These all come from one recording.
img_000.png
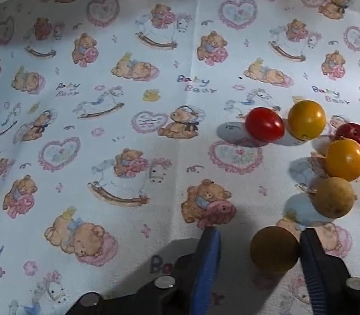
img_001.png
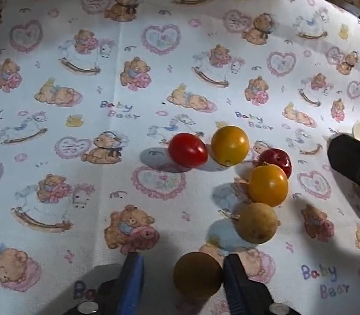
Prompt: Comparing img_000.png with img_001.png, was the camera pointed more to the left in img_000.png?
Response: yes

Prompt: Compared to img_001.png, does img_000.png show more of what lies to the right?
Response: no

